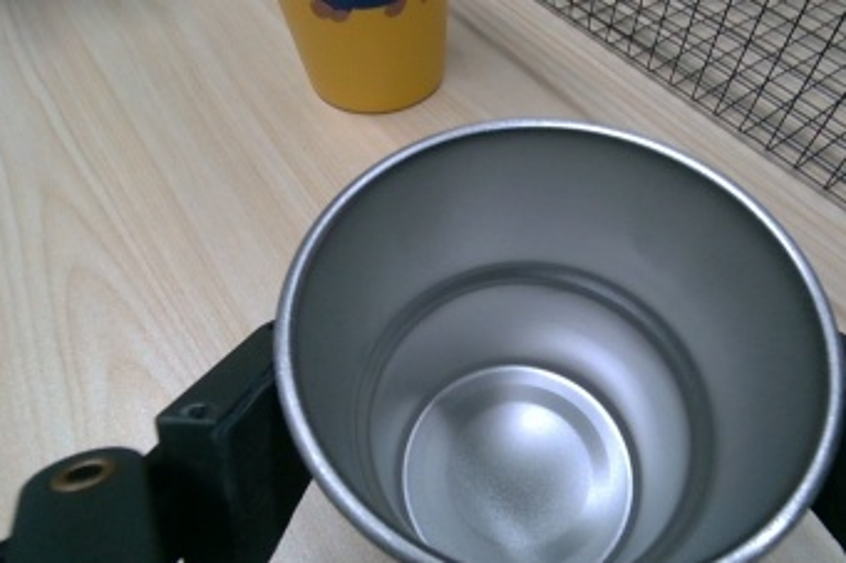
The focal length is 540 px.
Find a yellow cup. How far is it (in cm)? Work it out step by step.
Position in the image: (368, 48)
Edge pixels: (301, 57), (442, 57)
Span in the image = 442 − 301 = 141 px
Actual span ≈ 5.6 cm
Depth = focal length × actual span / span in the image = 540 × 5.6 / 141 = 21.4 cm
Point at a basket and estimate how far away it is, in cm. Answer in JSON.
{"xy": [832, 100], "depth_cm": 24.0}
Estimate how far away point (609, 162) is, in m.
0.09
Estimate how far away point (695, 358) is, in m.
0.10
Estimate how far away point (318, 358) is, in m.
0.08
